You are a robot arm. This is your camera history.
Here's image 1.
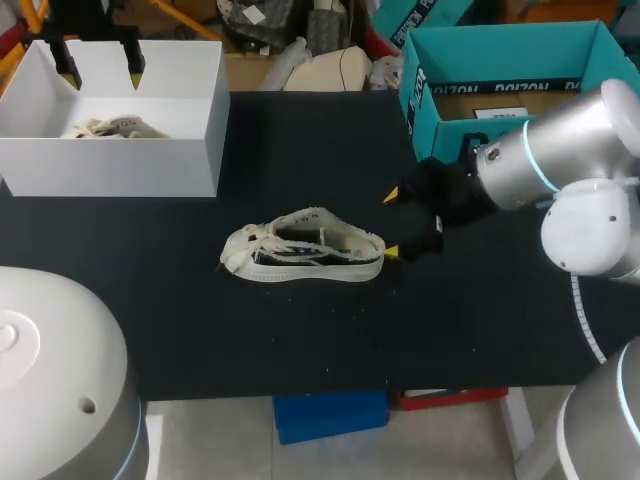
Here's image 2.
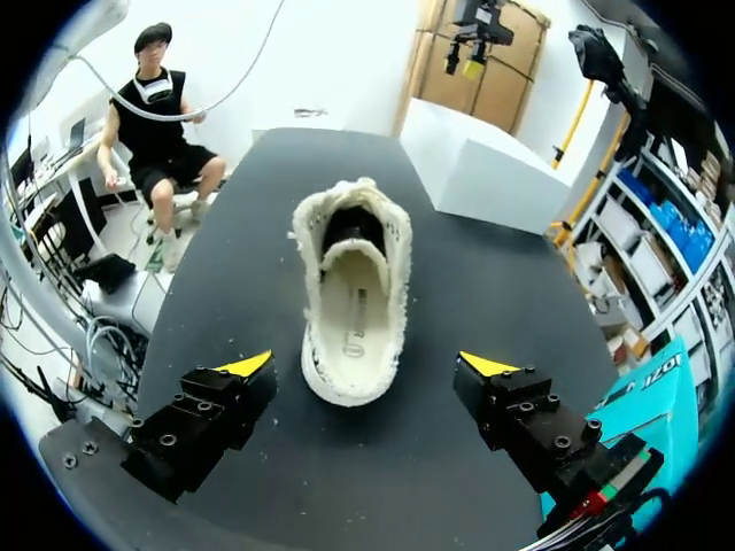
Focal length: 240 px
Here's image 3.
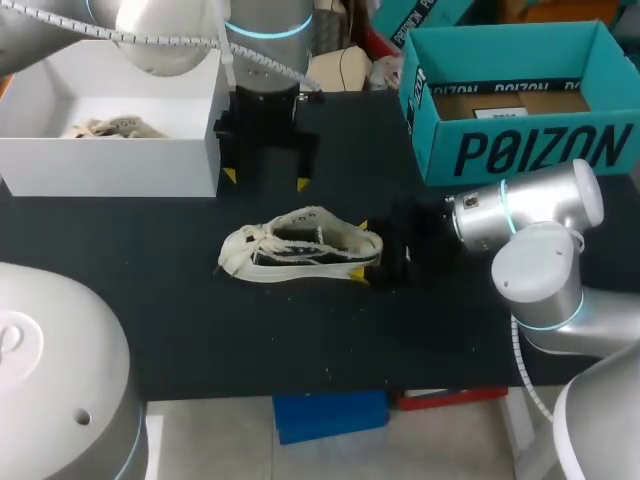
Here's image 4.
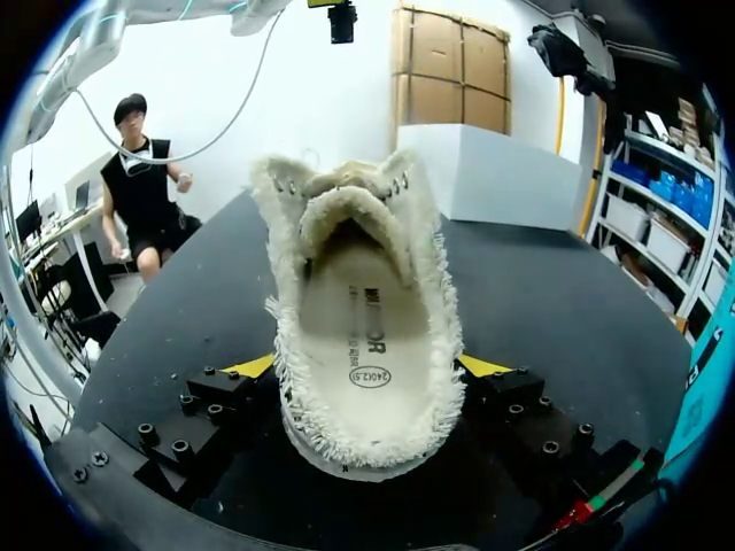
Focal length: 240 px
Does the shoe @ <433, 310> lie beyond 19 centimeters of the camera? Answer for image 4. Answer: no
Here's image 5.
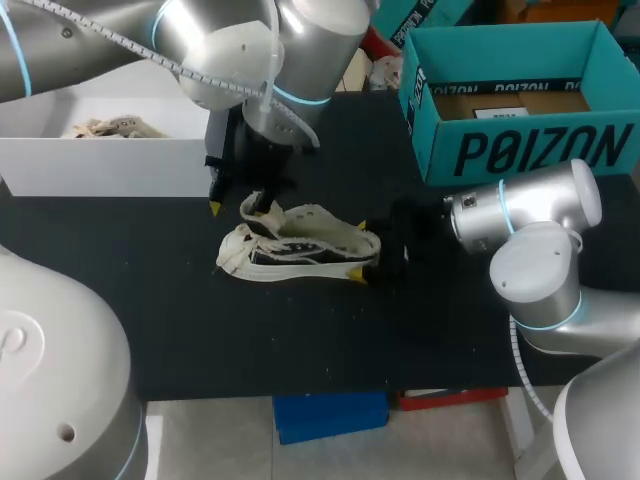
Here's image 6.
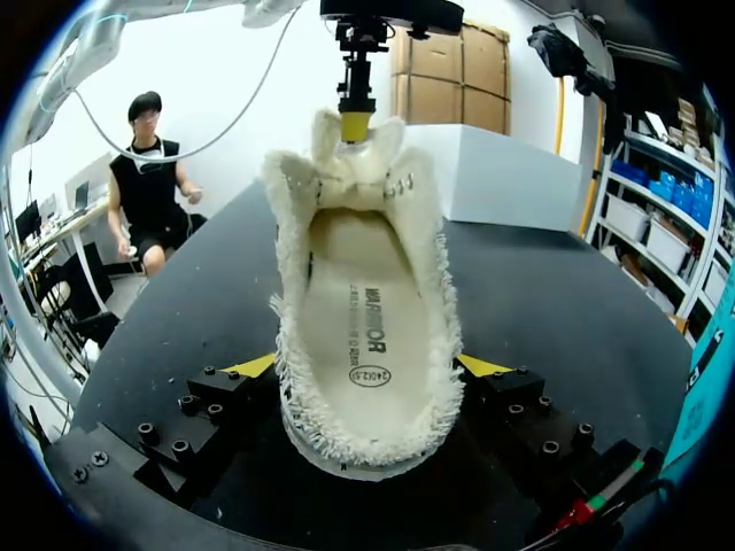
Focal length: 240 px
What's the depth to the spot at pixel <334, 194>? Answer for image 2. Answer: It's roughly 21.1 centimeters from the lens.
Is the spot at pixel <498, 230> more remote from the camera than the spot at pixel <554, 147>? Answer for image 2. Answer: no
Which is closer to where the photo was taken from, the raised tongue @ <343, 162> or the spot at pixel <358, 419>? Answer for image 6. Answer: That's the spot at pixel <358, 419>.
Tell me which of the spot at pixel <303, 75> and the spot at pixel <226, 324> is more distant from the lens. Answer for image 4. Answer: The spot at pixel <303, 75> is further.
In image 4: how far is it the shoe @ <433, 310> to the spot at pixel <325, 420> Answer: 5.7 centimeters or so.
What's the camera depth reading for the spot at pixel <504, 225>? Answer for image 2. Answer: The spot at pixel <504, 225> sits about 42.8 centimeters away.
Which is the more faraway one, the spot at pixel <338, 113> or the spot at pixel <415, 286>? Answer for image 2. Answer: The spot at pixel <338, 113> is the more distant one.
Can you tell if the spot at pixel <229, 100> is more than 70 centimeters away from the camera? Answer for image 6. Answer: yes
